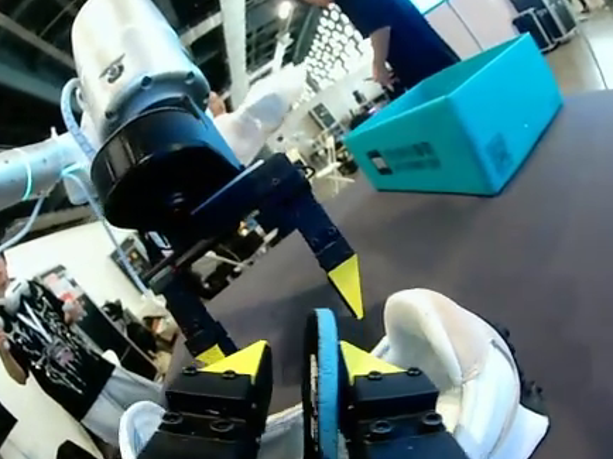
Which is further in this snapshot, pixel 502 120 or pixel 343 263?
pixel 502 120

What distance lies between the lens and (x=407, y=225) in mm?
434

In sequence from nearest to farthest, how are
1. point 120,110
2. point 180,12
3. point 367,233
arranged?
point 120,110
point 367,233
point 180,12

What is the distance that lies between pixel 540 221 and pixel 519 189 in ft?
0.256

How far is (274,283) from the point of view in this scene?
0.624 metres

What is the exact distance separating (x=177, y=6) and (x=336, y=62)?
3.865 metres

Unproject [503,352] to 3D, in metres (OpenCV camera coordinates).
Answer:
(0.083, 0.051, 0.098)

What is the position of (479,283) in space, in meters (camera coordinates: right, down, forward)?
(0.161, 0.049, 0.241)

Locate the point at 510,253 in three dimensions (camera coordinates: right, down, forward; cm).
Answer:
(19.6, 2.2, 23.7)

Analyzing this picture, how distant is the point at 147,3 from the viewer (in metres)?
0.188

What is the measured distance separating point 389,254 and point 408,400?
344 mm

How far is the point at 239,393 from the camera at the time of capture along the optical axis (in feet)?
0.236

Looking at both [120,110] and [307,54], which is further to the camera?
[307,54]

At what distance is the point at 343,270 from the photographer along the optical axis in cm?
17.2

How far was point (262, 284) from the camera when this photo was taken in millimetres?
666

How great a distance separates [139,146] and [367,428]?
0.132 m

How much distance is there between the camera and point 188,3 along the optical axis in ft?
12.617

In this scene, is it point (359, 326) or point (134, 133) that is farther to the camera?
point (359, 326)

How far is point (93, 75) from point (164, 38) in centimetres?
6.3

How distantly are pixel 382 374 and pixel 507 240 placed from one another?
0.250 m

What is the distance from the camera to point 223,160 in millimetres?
153

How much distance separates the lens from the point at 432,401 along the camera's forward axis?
6.8 centimetres

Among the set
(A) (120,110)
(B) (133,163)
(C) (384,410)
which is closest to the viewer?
(C) (384,410)
